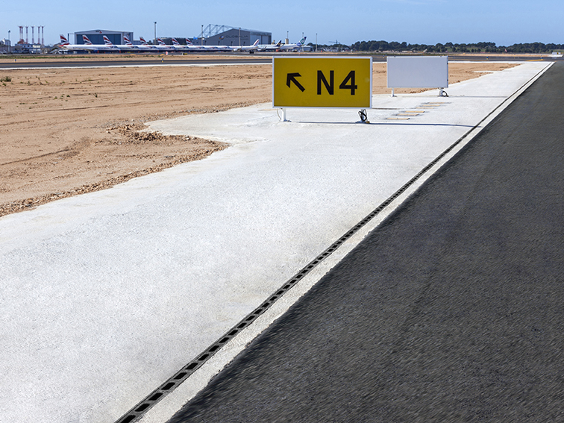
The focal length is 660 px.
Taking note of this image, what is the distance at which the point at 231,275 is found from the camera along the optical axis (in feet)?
18.0

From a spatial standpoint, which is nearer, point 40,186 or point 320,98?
point 40,186

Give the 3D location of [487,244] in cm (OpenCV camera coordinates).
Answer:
(191, 30, 613)

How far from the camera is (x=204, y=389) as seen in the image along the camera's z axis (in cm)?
363

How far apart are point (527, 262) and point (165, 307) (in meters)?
3.07

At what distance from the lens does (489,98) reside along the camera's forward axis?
24629 millimetres

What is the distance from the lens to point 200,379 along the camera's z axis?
12.3 ft

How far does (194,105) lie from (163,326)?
799 inches

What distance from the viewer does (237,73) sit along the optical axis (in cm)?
4958

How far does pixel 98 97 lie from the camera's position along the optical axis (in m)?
28.5

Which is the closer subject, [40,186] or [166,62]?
[40,186]

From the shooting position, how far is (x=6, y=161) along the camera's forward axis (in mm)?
12905

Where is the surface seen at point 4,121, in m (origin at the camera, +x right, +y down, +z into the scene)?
(-8.32, -2.71, 19.74)

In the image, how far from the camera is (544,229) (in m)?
6.61

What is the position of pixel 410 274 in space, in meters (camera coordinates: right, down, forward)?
(1.04, 0.51, 5.34)

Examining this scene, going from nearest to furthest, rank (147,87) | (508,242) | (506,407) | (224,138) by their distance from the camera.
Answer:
1. (506,407)
2. (508,242)
3. (224,138)
4. (147,87)

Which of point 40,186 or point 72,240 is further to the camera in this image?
point 40,186

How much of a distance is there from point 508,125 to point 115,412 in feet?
45.4

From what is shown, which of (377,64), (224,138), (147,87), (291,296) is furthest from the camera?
(377,64)

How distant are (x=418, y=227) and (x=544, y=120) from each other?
11140mm

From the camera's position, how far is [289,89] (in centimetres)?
1664

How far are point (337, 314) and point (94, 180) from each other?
697cm

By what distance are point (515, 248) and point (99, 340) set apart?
3779mm
